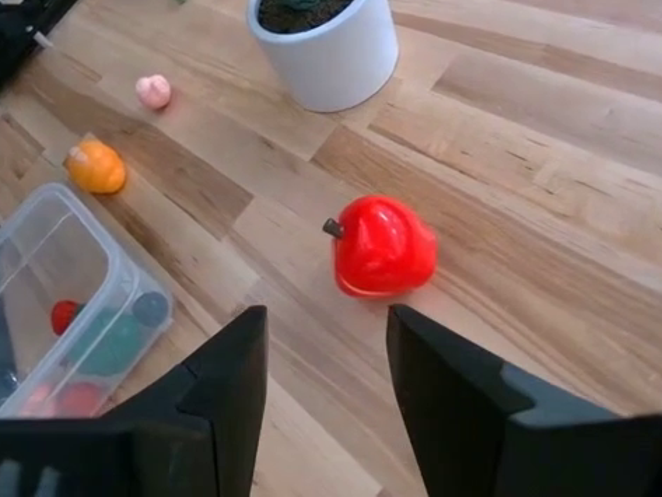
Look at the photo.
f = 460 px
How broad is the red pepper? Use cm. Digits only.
5.7
